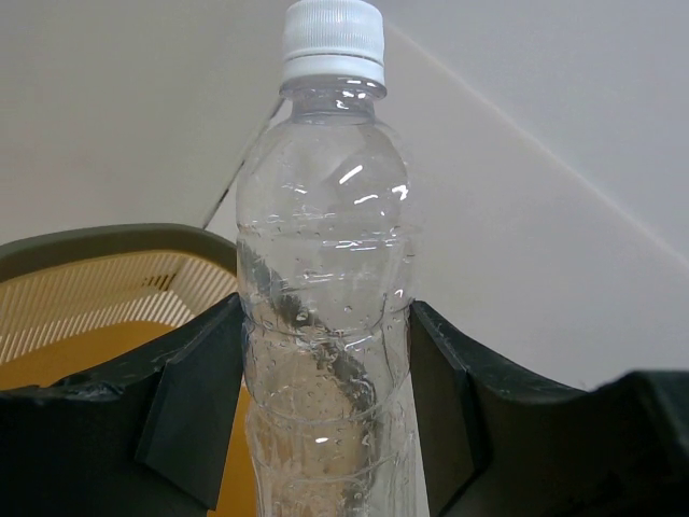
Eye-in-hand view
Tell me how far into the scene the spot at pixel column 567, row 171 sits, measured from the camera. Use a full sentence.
Along the camera's viewing axis, the spot at pixel column 567, row 171 is 47.5 centimeters out.
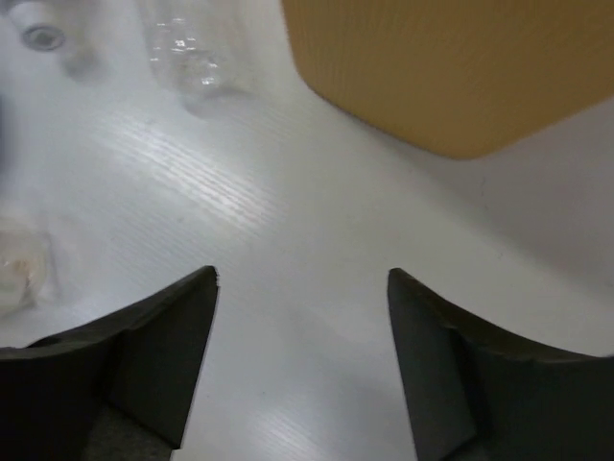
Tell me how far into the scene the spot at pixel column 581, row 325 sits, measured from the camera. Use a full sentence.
Along the camera's viewing axis, the spot at pixel column 581, row 325 is 28.2 centimeters out.
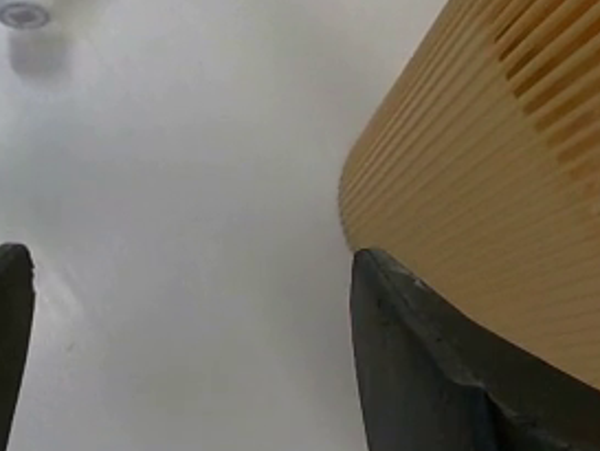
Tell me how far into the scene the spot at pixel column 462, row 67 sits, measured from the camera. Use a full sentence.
Along the camera's viewing axis, the spot at pixel column 462, row 67 is 27.7 centimeters out.
